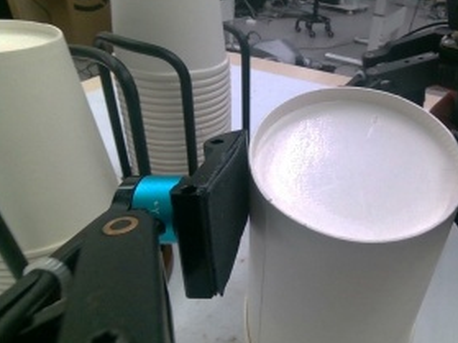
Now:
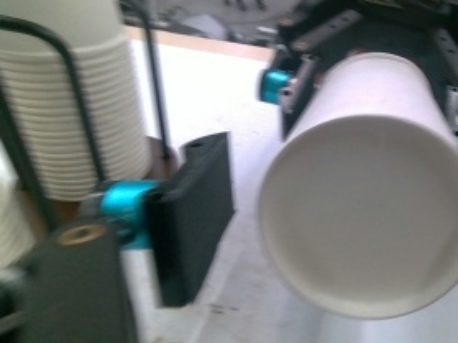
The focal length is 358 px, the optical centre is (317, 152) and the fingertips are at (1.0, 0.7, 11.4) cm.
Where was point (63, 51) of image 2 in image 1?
[180, 72]
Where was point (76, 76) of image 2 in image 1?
[188, 94]
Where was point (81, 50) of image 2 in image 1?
[192, 72]
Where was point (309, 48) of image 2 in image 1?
[384, 78]
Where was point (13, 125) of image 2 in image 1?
[142, 133]
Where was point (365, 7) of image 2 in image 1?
[443, 50]
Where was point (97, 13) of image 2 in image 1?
[209, 41]
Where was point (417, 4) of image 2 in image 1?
out of view
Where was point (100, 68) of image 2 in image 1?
[205, 88]
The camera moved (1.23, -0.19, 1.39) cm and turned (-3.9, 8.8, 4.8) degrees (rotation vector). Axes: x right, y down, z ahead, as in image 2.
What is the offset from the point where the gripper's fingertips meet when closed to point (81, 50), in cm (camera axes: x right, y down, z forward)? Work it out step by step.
Match in image 1: (192, 72)
Lens distortion: small, but there's too little parallax to triangulate reliably
Depth: about 18.8 cm
Right of the camera: about -12.5 cm
Down from the camera: about -5.5 cm
Offset = (right, down, depth) - fingertips = (-12.5, -5.5, 18.8) - (1.0, 0.7, 11.4) = (-13.5, -6.2, 7.4) cm
Would closing now pinch that exact spot? no
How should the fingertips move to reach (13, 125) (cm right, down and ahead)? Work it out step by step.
Match in image 1: (142, 133)
Lens distortion: small
With the camera's turn undone = (142, 133) rotated by (3.9, -8.8, -4.8) degrees = (64, 124)
Disparity in x = 64 - 13 = 51 px
Pixels from centre = 64 - 317 = -253 px
Depth = (focal length * move right - pixels from centre * move ahead) / disparity = (358 * 1.23 - (-253) * 1.39) / 51 = (440.34 - (-351.67)) / 51 = 792.01 / 51 = 15.5 cm
Right of the camera = (x - centre x) * depth / focal length = (13 - 317) * 15.5 / 358 = -13.2 cm
Down from the camera = (y - centre y) * depth / focal length = (125 - 152) * 15.5 / 358 = -1.2 cm
Offset = (right, down, depth) - fingertips = (-13.2, -1.2, 15.5) - (1.0, 0.7, 11.4) = (-14.2, -1.9, 4.1) cm
Would closing now pinch that exact spot? no
